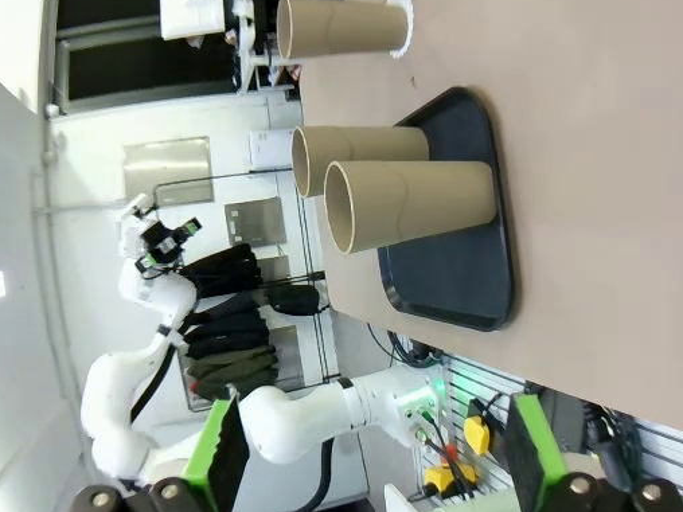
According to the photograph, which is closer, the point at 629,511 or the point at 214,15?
the point at 629,511

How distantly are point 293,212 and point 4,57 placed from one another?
298.9 cm

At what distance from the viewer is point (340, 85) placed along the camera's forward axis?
0.873 metres

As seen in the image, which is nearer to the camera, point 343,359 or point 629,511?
point 629,511

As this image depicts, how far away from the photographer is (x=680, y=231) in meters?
0.270

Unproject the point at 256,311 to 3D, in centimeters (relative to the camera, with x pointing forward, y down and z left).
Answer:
(403.5, 45.8, 71.6)

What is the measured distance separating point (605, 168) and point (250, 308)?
3.849 metres

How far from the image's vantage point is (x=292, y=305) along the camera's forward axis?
159.73 inches

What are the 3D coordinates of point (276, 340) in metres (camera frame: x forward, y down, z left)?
(4.250, 0.744, 0.578)

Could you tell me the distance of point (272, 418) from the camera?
0.879 m

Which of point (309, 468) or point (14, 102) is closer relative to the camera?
point (14, 102)

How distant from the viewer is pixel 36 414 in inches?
113.14

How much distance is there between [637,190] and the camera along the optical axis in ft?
0.992

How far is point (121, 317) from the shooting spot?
3.933 metres

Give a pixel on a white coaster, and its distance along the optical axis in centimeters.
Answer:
(397, 3), 60.3 centimeters

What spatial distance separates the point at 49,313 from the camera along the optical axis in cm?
346.3

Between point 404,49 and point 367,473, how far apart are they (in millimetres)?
4518

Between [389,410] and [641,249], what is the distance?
739mm
